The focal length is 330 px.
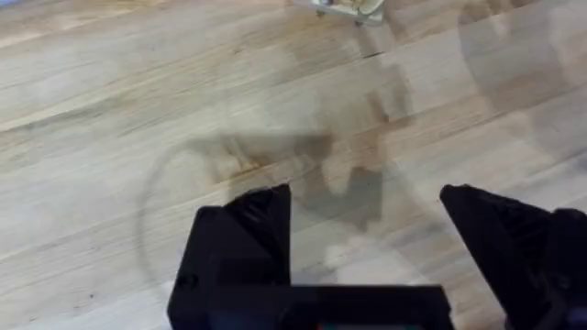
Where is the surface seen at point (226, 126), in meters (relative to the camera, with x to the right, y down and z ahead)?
(-0.081, -0.052, 0.415)

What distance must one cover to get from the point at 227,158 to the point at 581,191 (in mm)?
497

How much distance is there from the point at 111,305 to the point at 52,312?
6.5cm

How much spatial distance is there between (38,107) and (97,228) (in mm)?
157

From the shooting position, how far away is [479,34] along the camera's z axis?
45.8 cm

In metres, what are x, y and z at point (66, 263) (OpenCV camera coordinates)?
(-0.262, 0.111, 0.390)

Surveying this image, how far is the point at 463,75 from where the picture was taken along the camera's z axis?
454 mm

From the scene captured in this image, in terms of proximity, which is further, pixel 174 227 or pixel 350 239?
pixel 350 239

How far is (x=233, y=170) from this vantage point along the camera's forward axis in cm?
41.5

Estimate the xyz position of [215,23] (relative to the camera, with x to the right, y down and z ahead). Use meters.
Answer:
(-0.094, -0.181, 0.416)

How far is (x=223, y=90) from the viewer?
16.37 inches

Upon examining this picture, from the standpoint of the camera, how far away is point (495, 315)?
45.5cm

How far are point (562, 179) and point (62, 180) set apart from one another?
655 millimetres

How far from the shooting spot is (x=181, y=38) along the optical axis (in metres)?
0.411

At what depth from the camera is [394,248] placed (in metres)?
0.439

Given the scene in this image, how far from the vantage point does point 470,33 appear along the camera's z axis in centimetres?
45.6

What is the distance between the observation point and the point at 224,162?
41.4cm

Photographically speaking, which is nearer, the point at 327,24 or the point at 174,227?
the point at 174,227

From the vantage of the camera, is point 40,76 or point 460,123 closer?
point 40,76

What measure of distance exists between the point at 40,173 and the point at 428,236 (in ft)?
1.594

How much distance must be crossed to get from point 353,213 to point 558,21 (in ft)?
1.312
